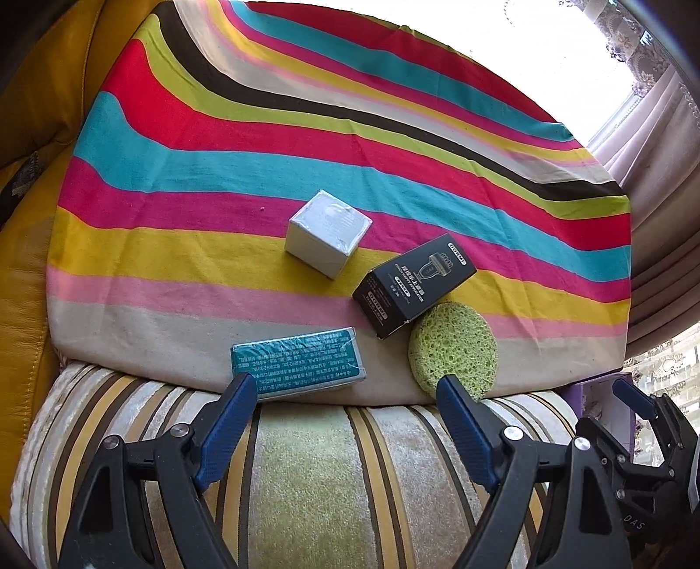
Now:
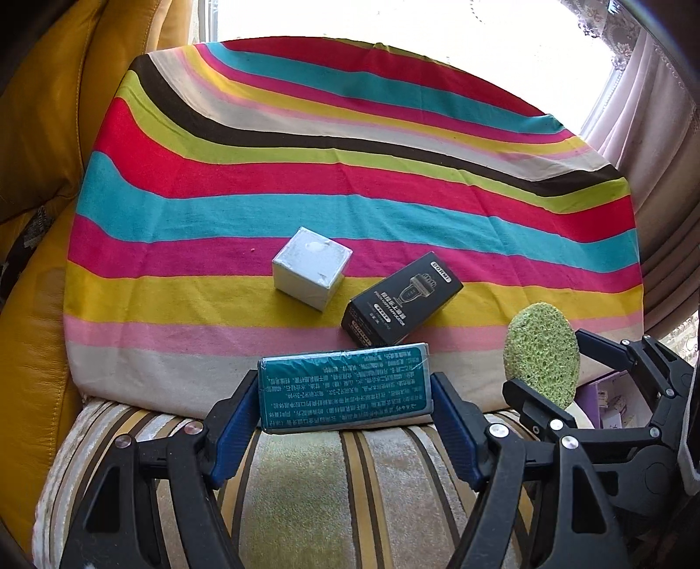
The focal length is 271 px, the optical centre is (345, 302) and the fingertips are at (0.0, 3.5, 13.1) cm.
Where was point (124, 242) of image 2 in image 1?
[121, 191]
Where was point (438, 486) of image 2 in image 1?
[449, 467]
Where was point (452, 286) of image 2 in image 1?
[466, 270]
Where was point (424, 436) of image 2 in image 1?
[430, 416]
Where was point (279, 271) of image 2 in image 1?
[296, 232]
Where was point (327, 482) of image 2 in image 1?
[340, 461]
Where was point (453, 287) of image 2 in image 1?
[467, 270]
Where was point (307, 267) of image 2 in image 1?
[326, 231]
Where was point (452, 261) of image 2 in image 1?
[462, 245]
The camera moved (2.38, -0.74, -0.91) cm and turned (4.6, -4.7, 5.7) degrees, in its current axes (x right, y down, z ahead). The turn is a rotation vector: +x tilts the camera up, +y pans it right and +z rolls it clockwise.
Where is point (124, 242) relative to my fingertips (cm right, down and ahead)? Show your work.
In image 1: (121, 191)
Lens distortion: too large to triangulate
Depth ≈ 19.9 cm
Right of the camera ≈ -22.1 cm
Down from the camera ≈ -6.0 cm
Offset = (right, down, depth) − fingertips = (-22.1, -6.0, 19.9) − (0.0, 3.5, 13.1) = (-22.1, -9.5, 6.8) cm
Between the fingers? no
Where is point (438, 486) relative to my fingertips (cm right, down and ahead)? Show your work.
In image 1: (449, 467)
Lens distortion: too large to triangulate
Depth ≈ 11.2 cm
Right of the camera ≈ 4.9 cm
Down from the camera ≈ 9.7 cm
Offset = (right, down, depth) − fingertips = (4.9, 9.7, 11.2) − (0.0, 3.5, 13.1) = (4.9, 6.2, -1.9) cm
Between the fingers? no
